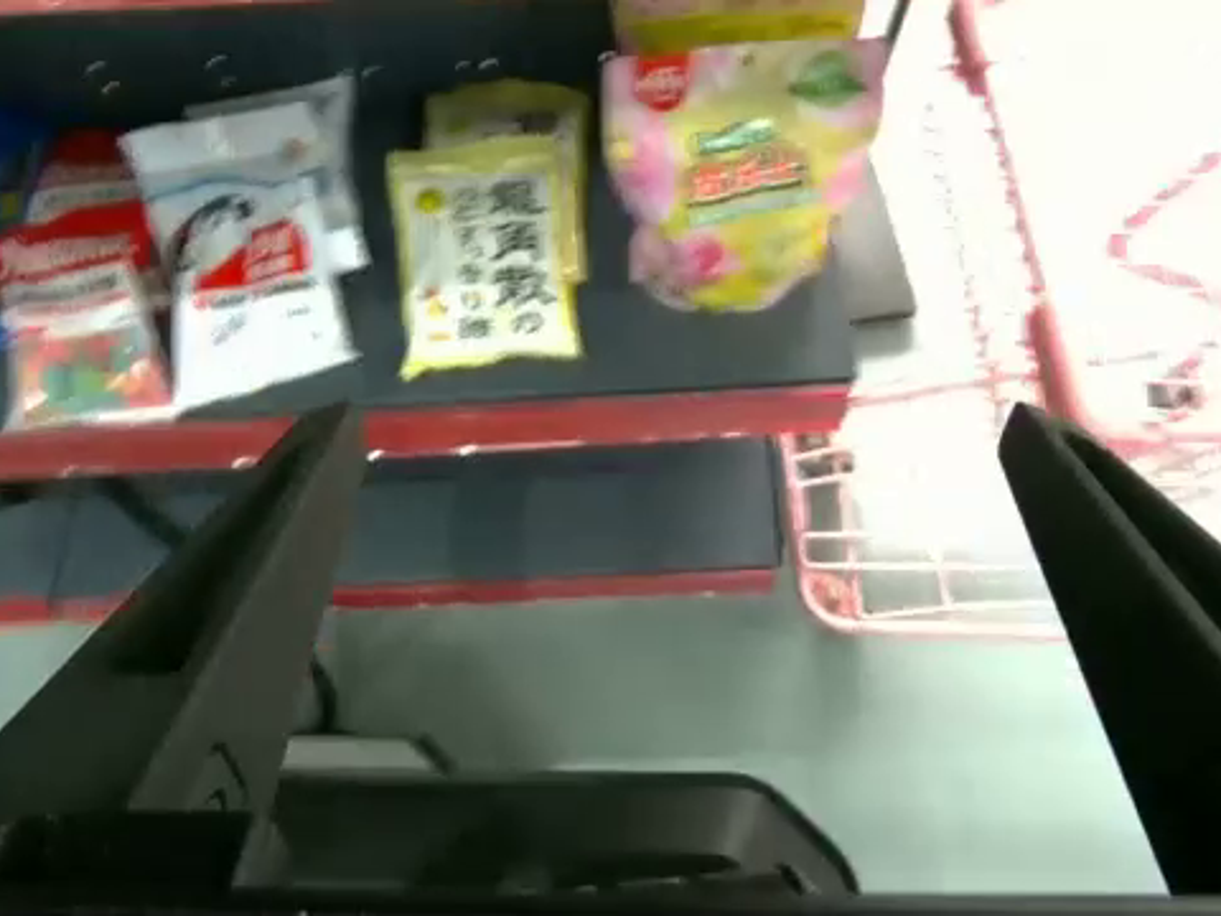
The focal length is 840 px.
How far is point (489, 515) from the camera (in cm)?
101.3
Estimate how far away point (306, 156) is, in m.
0.647
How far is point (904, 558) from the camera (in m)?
1.066
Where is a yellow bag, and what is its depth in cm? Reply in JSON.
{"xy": [479, 217], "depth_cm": 64.5}
